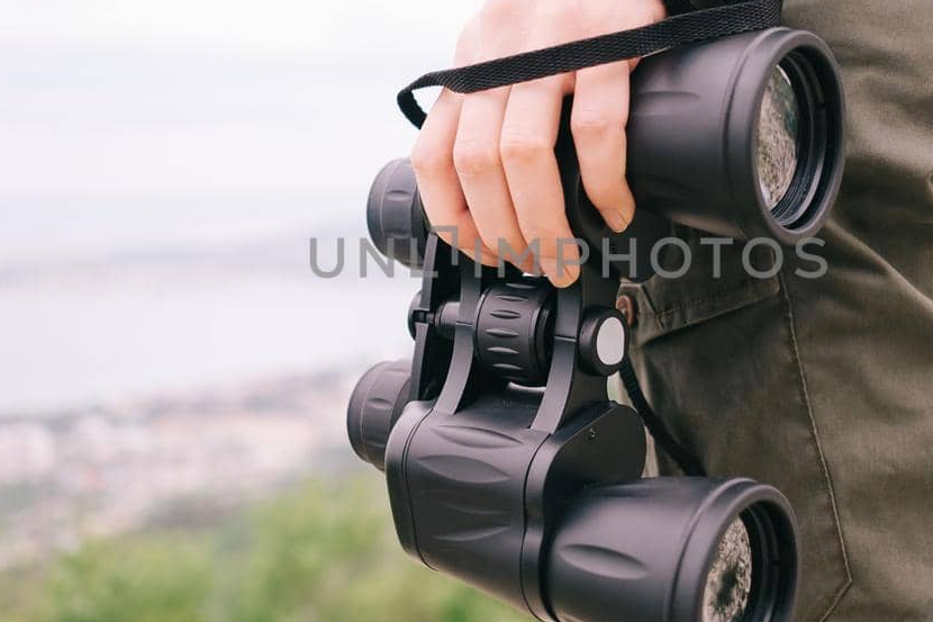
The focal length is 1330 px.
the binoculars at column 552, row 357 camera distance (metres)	0.39
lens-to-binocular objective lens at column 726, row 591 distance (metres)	0.38
